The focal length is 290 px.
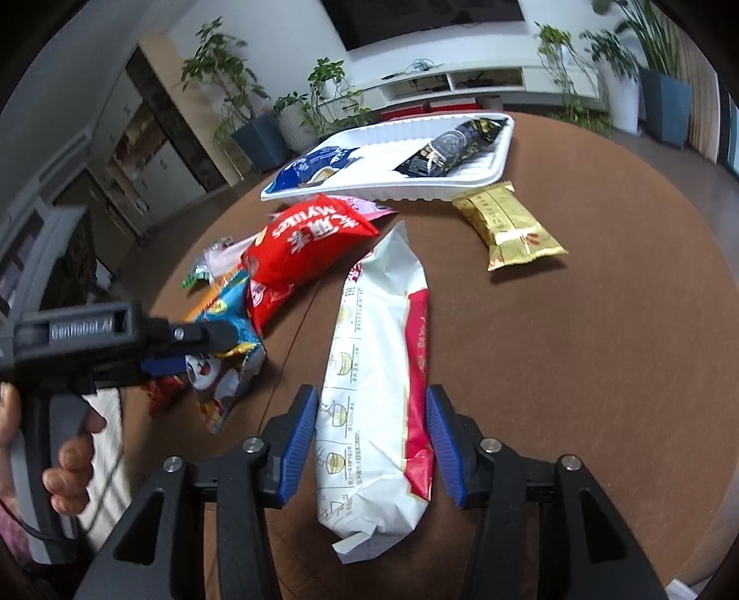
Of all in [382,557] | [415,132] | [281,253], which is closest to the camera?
[382,557]

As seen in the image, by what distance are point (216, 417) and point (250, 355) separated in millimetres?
53

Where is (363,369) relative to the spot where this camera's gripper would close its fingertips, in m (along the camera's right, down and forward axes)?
(-0.004, -0.016, -0.016)

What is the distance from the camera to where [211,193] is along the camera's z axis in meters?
2.743

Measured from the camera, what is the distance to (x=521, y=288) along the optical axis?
0.477ft

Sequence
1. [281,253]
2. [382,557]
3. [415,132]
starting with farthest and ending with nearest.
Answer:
[415,132] → [281,253] → [382,557]

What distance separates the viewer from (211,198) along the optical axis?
2697 millimetres

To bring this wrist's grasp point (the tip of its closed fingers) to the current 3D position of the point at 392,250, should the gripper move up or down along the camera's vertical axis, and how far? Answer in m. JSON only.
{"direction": "up", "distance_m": 0.070}

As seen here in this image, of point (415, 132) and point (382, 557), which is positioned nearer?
point (382, 557)

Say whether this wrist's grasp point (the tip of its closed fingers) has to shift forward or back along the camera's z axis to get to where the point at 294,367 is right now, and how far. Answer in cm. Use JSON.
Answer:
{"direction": "forward", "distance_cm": 4.0}

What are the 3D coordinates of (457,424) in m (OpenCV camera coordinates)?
(0.029, 0.034, 0.085)

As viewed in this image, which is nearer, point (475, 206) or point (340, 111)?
point (475, 206)

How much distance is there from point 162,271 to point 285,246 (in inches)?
103.50

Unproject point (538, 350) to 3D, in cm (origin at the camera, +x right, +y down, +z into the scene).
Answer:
(8.3, 1.5, 12.1)

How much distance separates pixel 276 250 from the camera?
17.8cm

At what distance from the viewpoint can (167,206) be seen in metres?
2.997

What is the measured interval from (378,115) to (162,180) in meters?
2.935

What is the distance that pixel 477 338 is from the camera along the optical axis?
0.139 m

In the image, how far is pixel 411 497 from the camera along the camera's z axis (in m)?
0.089

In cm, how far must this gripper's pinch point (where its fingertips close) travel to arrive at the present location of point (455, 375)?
4.1

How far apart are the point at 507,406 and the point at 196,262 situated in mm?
352

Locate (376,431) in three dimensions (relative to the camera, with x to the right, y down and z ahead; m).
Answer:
(0.002, 0.042, 0.101)

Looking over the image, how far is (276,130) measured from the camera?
198.5 cm

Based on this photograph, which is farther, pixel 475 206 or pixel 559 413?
pixel 475 206

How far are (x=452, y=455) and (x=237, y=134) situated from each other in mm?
2820

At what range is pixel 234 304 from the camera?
17.1 cm

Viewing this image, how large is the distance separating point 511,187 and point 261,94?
2.619m
